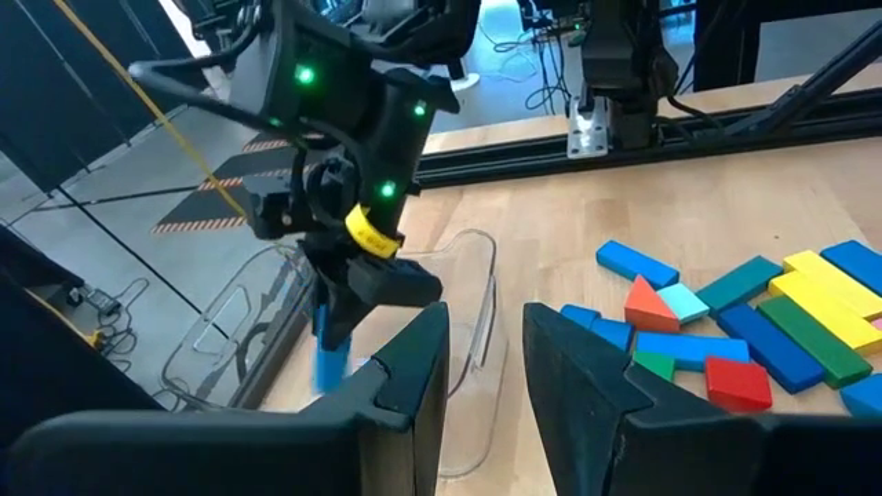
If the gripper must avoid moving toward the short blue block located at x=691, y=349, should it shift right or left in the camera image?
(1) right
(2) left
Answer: (2)
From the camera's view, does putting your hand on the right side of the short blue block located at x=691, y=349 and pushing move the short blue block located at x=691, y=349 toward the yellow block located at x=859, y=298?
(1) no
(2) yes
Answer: (1)
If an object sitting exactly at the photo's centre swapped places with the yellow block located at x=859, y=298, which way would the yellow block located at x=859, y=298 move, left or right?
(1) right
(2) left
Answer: (2)
